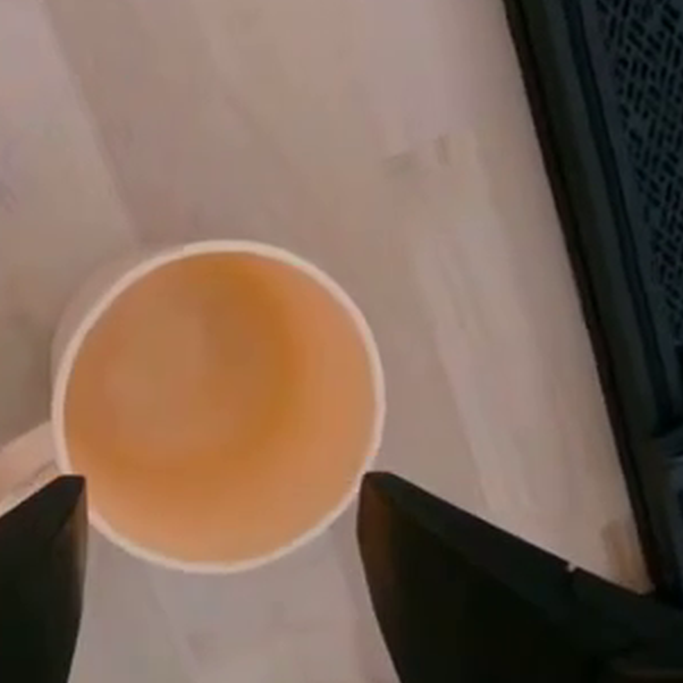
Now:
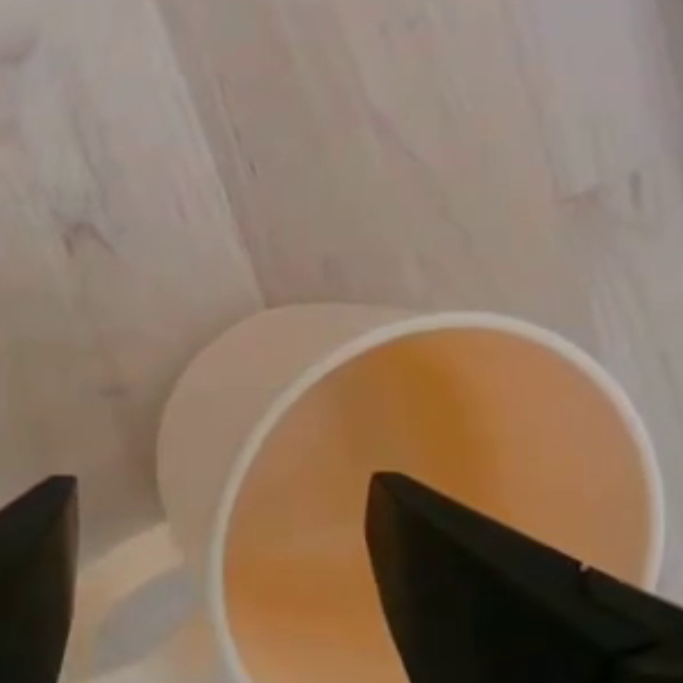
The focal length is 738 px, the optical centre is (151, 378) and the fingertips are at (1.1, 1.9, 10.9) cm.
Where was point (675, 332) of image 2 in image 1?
[478, 264]
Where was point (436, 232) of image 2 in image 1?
[280, 186]
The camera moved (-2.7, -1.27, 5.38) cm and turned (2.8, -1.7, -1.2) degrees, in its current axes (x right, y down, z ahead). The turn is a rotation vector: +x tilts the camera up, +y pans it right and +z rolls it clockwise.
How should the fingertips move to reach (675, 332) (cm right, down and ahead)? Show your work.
In image 1: (478, 264)
Lens distortion: small
Without the rotation = (478, 264) rotated by (-2.8, 1.7, 1.2) degrees = (504, 307)
Shift in x = 504 − 675 = -171 px
Pixels from centre = 504 − 151 = 353 px
Depth = (focal length × move right − pixels from centre × move ahead) / shift = (738 × (-2.7) − 353 × 5.38) / (-171) = (-1992.6 − 1899.14) / (-171) = -3891.74 / (-171) = 22.8 cm
Right of the camera ≈ 16.4 cm
Down from the camera ≈ -1.4 cm
From the fingertips = (right, down, depth) − fingertips = (16.4, -1.4, 22.8) − (1.1, 1.9, 10.9) = (15.3, -3.3, 11.9) cm
Between the fingers? no
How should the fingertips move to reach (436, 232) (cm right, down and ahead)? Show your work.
In image 1: (280, 186)
Lens distortion: small
Without the rotation = (280, 186) rotated by (-2.8, 1.7, 1.2) degrees = (305, 226)
Shift in x = 305 − 436 = -131 px
Pixels from centre = 305 − 151 = 154 px
Depth = (focal length × move right − pixels from centre × move ahead) / shift = (738 × (-2.7) − 154 × 5.38) / (-131) = (-1992.6 − 828.52) / (-131) = -2821.12 / (-131) = 21.5 cm
Right of the camera = (x − centre x) × depth / focal length = (436 − 151) × 21.5 / 738 = 8.3 cm
Down from the camera = (y − centre y) × depth / focal length = (232 − 378) × 21.5 / 738 = -4.3 cm
From the fingertips = (right, down, depth) − fingertips = (8.3, -4.3, 21.5) − (1.1, 1.9, 10.9) = (7.2, -6.2, 10.6) cm
Between the fingers? no
